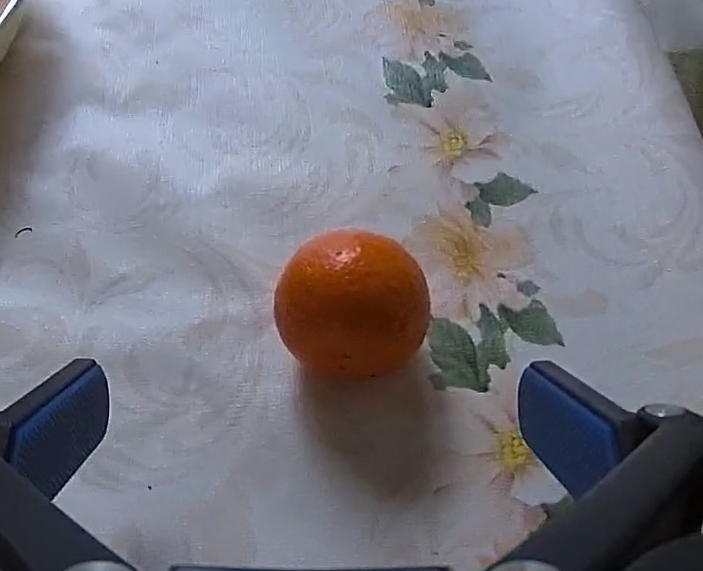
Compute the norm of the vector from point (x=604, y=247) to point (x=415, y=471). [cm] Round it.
8 centimeters.
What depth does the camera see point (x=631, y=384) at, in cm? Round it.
18 centimeters.
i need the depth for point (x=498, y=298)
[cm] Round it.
20 centimeters.
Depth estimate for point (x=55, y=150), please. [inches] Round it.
9 inches.
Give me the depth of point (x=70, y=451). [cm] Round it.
11 centimeters.
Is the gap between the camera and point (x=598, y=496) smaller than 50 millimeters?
No.
